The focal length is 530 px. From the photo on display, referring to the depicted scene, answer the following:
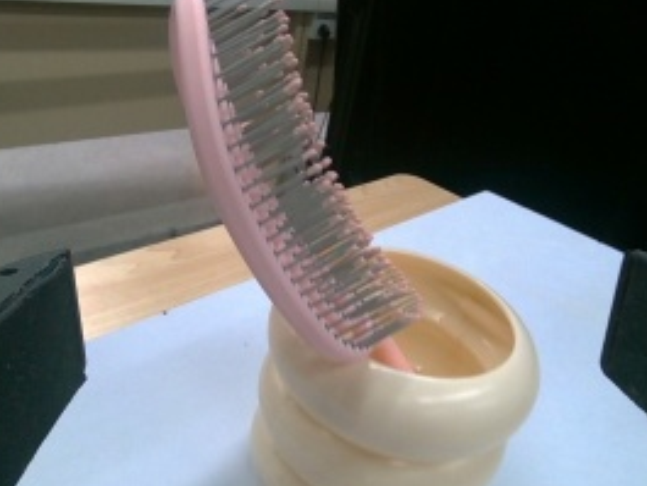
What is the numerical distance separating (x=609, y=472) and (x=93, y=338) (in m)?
0.288

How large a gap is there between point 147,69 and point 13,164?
867mm

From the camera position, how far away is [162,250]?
1.377ft

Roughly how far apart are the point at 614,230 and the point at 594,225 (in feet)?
0.128

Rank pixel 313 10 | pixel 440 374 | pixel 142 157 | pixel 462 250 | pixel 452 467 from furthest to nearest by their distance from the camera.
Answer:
pixel 142 157 → pixel 313 10 → pixel 462 250 → pixel 440 374 → pixel 452 467

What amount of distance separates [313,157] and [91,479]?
0.590ft

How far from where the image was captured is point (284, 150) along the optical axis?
133 millimetres

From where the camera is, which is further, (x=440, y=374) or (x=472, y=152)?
(x=472, y=152)

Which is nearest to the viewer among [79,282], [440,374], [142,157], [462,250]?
[440,374]

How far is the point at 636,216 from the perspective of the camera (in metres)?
1.137

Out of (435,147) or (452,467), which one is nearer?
(452,467)

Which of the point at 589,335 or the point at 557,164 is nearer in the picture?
the point at 589,335

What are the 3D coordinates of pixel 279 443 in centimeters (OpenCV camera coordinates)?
(-1.7, 7.8, 20.3)

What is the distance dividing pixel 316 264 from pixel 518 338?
0.310 feet

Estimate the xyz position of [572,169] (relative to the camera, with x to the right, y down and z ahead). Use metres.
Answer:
(0.541, -0.159, 1.202)

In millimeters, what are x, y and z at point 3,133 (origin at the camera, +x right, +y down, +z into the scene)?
(-791, -272, 1259)

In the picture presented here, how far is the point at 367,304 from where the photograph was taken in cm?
16.4

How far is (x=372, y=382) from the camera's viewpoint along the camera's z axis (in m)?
0.170

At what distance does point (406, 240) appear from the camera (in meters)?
0.464

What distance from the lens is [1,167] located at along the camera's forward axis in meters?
1.907

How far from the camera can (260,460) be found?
22.1cm

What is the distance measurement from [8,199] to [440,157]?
140.9 centimetres

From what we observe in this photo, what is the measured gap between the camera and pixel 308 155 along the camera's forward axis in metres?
0.137
